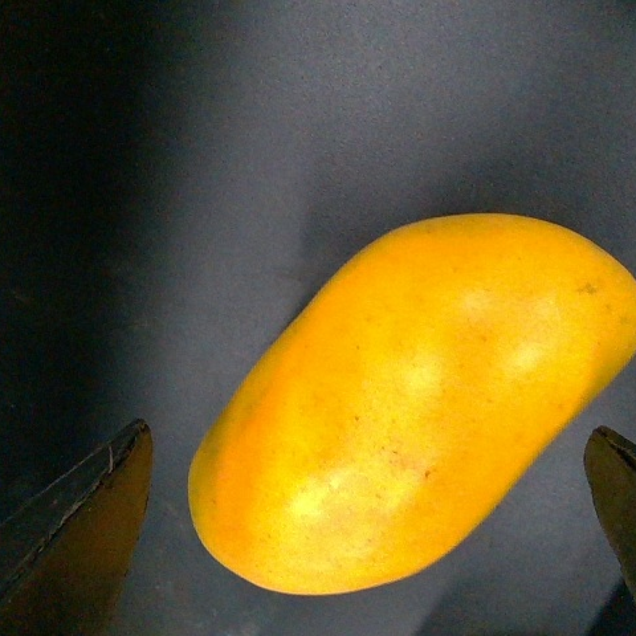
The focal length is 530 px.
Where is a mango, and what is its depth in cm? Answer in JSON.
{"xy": [420, 402], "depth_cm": 9.6}
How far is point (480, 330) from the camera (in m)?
0.10
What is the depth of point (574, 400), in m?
0.10
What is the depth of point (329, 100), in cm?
13.7
